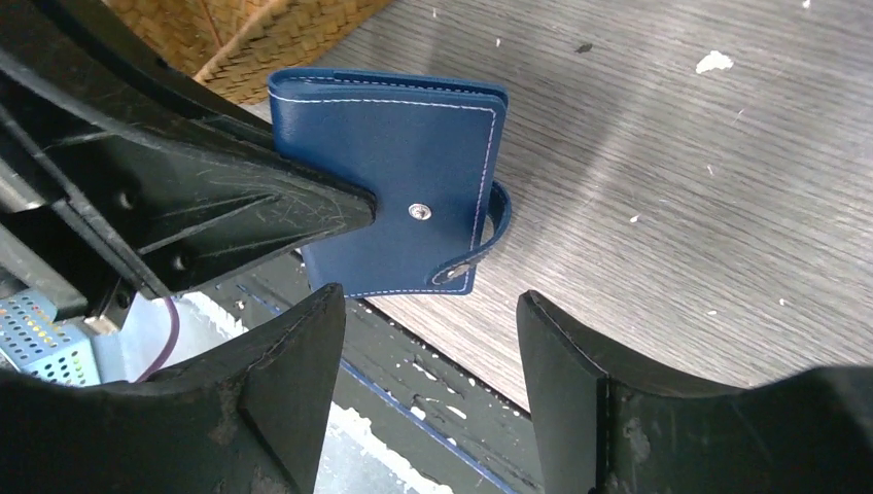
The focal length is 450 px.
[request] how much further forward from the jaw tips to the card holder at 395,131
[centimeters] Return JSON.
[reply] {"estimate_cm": 4.4}
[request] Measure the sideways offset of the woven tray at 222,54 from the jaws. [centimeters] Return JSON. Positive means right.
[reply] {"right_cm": -9.3}
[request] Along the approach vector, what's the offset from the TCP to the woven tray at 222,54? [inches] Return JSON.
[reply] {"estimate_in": 4.3}
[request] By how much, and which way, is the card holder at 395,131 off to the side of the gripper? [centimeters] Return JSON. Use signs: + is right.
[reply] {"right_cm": -1.2}
